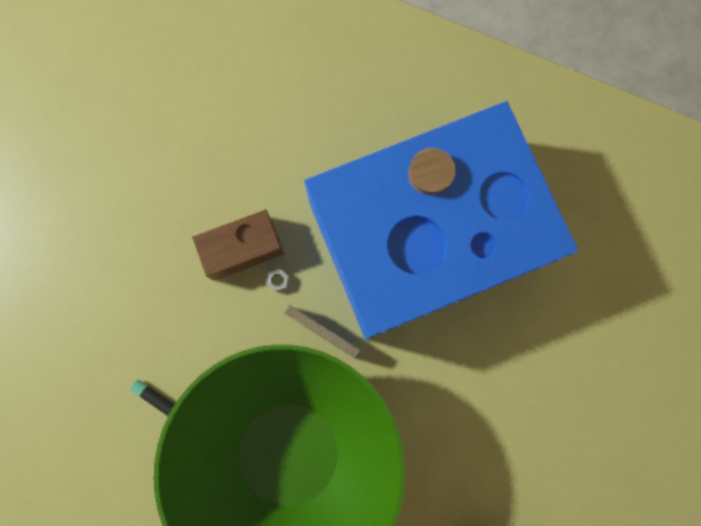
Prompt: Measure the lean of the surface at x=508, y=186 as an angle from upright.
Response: approx. 89°

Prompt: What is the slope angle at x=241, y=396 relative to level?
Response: approx. 51°

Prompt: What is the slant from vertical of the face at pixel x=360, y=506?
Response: approx. 36°

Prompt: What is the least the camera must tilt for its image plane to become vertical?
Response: approx. 81°

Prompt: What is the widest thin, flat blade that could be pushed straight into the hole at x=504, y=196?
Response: approx. 4 cm

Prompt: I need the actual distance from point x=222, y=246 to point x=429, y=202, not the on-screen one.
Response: approx. 16 cm

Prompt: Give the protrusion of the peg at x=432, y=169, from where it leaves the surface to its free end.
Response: approx. 1 cm

